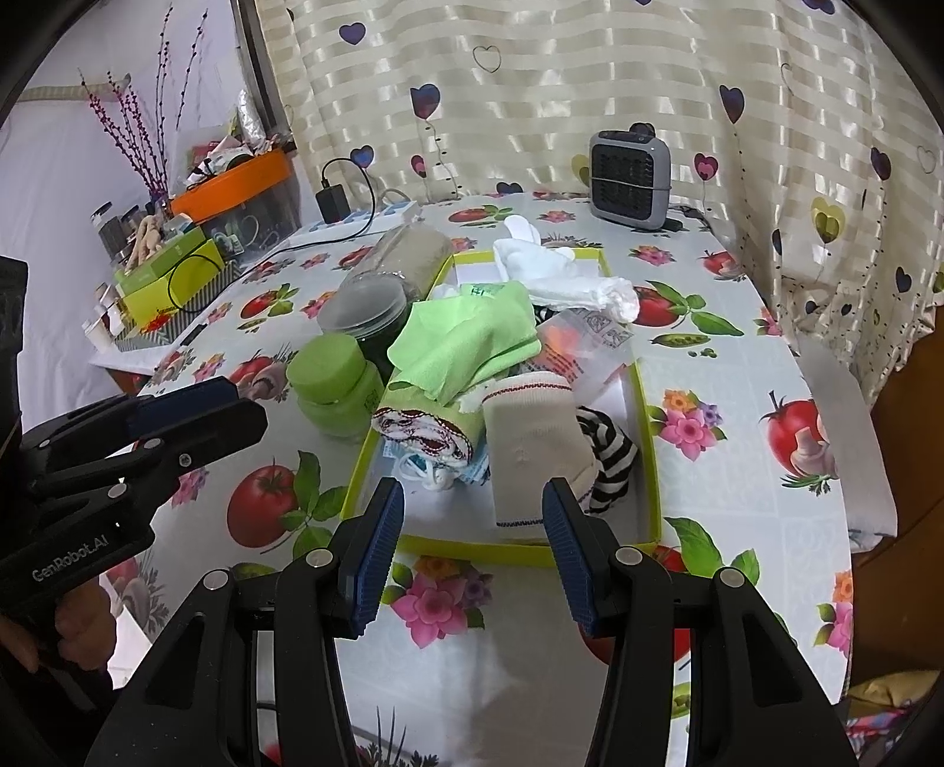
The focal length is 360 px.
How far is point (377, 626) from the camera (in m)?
0.153
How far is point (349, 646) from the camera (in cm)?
14.6
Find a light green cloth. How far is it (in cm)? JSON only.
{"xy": [457, 342], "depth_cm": 16.3}
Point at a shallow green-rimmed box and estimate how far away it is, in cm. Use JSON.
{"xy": [454, 523], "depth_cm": 18.8}
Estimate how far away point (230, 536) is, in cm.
20.0
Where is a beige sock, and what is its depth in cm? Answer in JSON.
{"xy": [536, 441], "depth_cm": 14.9}
